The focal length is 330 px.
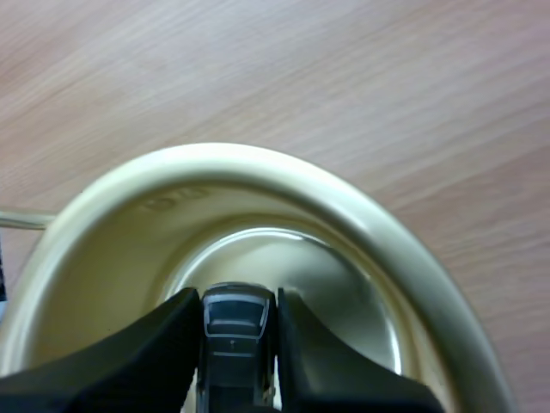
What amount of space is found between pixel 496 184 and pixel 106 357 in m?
0.141

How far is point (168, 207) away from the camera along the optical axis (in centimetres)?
12.5

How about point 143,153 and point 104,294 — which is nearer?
point 104,294

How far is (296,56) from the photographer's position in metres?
0.161

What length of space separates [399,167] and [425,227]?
0.090 feet

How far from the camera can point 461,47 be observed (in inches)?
5.37

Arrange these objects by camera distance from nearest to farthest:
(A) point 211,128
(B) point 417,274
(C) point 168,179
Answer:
(B) point 417,274, (C) point 168,179, (A) point 211,128

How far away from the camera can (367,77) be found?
5.85 inches

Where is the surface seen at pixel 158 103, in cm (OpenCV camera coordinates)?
(-6.7, -6.0, 18.8)

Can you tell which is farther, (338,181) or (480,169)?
(480,169)

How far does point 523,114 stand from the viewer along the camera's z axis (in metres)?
0.128

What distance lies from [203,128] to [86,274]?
9.0 centimetres

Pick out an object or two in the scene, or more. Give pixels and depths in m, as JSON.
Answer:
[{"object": "car", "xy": [234, 331], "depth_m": 0.102}]

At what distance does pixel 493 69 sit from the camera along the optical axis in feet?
0.433

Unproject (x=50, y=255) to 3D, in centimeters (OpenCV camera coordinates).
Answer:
(-8.2, 1.7, 11.9)

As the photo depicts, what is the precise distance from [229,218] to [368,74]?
0.294 feet

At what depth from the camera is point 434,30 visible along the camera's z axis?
0.140m

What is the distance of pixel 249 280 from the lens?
0.519 ft
